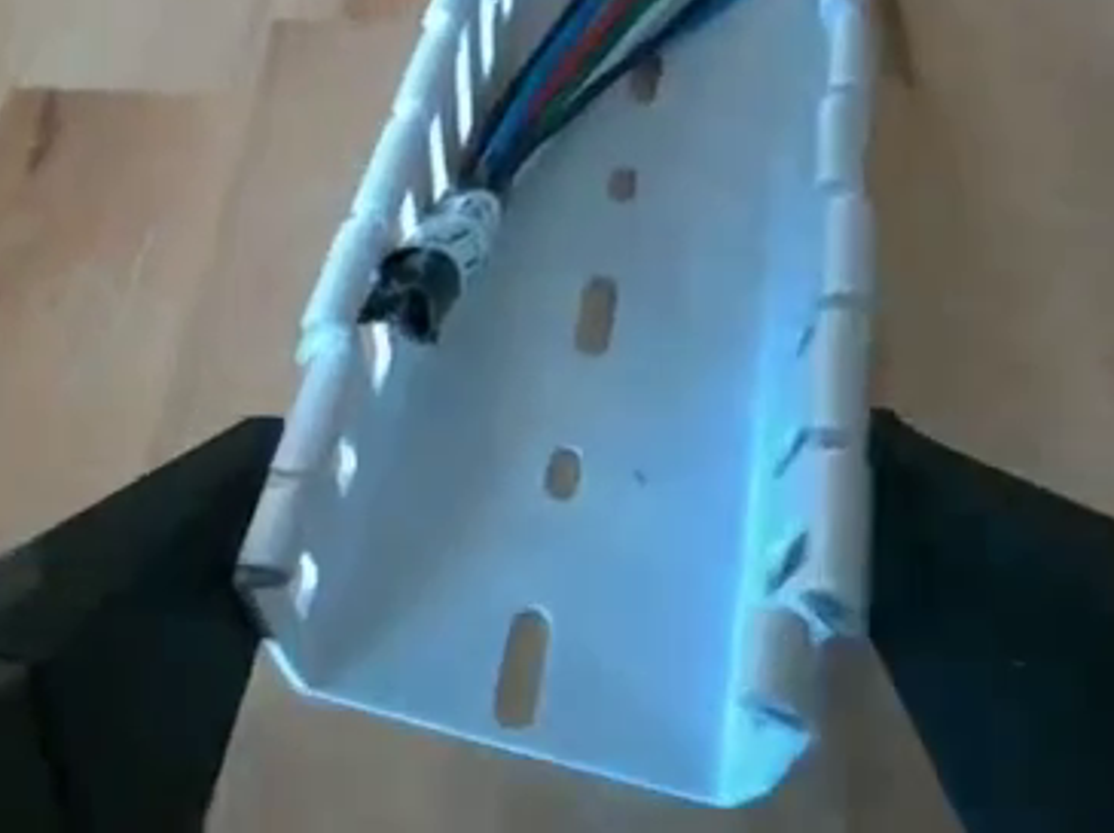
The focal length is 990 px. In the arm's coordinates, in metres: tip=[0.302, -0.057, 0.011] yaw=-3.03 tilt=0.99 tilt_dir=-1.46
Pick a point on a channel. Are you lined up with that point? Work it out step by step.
Channel: at (654, 346)
Going straight down, the gripper lands at: (541, 545)
Offset right in the picture ≈ 0.017 m
Offset up in the picture ≈ 0.029 m
Picture right, in the arm's axes = (cos(yaw), sin(yaw)) = (cos(-3.03), sin(-3.03)) = (-0.994, -0.111)
Picture up, in the arm's axes = (-sin(yaw), cos(yaw)) = (0.111, -0.994)
Move = offset right × picture right + offset up × picture up = 0.017 × (-0.994, -0.111) + 0.029 × (0.111, -0.994) = (-0.014, -0.031) m
Goal = tip + move = (0.302, -0.057) + (-0.014, -0.031) = (0.288, -0.088) m
Distance to move = √((-0.014)² + (-0.031)²) = 0.034 m
Lined up (within 0.02 m)? 0.034 ≥ 0.02, so no
